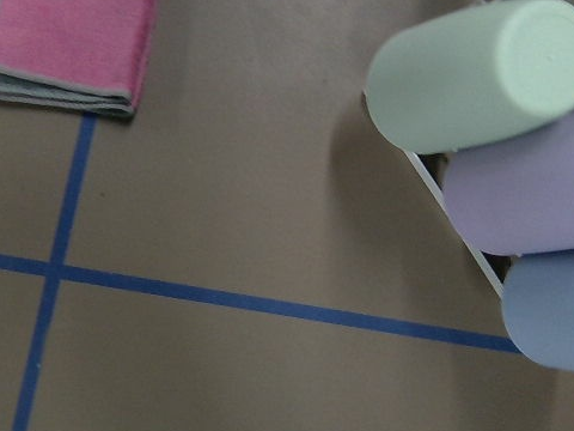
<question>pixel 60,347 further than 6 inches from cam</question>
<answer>yes</answer>
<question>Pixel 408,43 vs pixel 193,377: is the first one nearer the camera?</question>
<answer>yes</answer>
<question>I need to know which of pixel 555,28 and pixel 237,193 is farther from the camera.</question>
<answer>pixel 237,193</answer>
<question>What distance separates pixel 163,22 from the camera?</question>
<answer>about 15.0 inches</answer>
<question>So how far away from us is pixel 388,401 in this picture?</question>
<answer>about 15.4 inches</answer>
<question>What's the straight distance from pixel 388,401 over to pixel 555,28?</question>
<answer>about 10.3 inches</answer>
